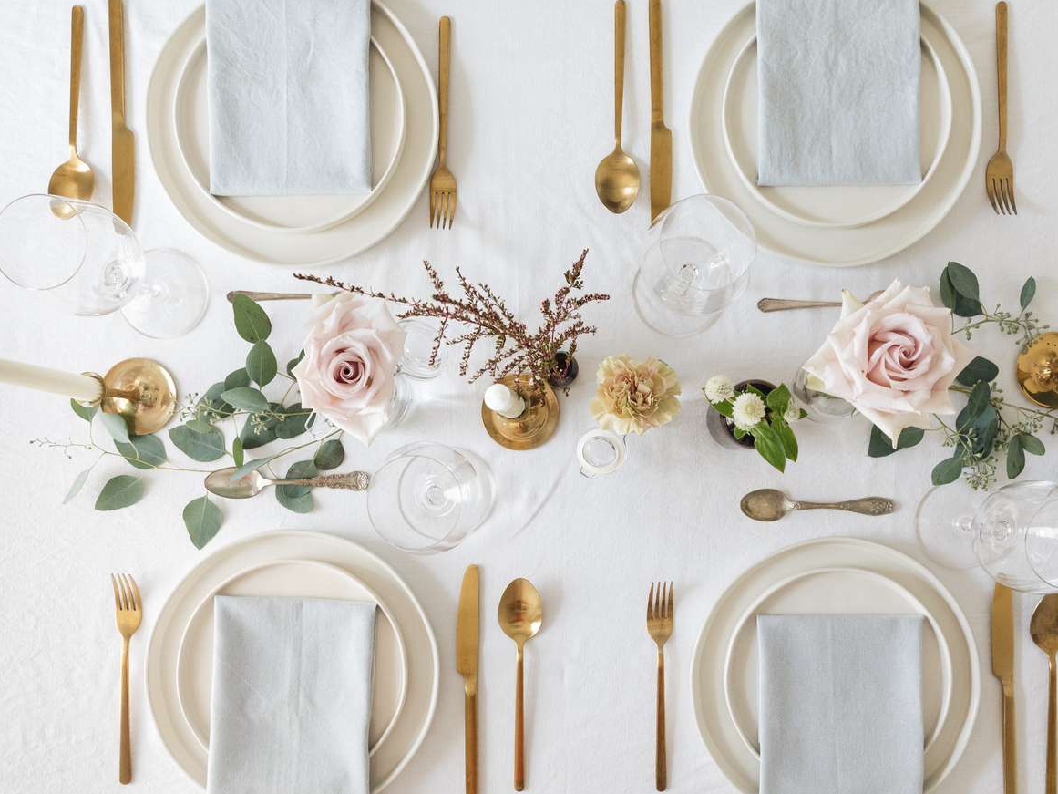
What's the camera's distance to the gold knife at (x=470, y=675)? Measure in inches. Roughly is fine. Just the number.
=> 36
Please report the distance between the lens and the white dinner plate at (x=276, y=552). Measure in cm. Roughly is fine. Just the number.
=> 92
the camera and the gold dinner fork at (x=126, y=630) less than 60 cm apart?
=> No
